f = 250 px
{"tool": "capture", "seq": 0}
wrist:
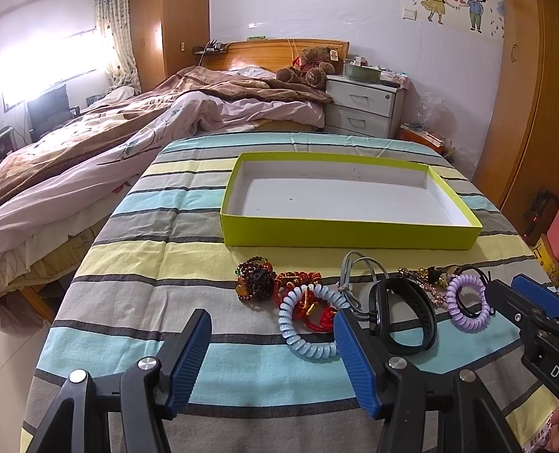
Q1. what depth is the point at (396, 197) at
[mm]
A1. 310

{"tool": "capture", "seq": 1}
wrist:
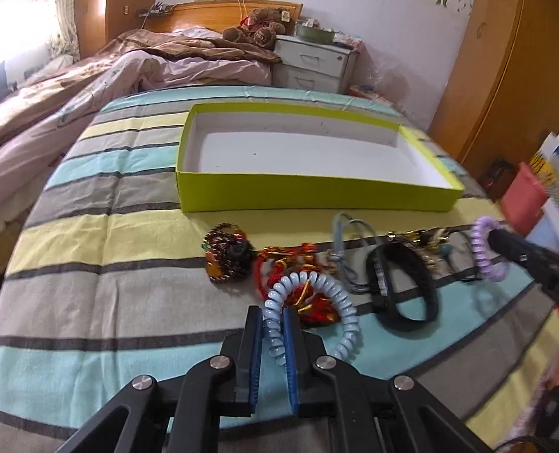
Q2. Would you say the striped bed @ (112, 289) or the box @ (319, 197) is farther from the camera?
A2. box

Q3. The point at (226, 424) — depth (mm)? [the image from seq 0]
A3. 109

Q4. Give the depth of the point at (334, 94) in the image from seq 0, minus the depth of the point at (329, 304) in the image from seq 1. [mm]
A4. 1120

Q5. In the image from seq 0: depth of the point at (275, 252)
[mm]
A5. 225

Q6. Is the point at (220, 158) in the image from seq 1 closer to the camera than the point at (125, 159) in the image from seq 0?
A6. yes

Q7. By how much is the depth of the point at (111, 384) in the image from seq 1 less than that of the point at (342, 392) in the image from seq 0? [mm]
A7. 42

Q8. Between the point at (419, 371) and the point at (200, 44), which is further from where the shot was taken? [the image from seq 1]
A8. point at (200, 44)

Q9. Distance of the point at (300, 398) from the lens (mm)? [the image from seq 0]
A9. 125

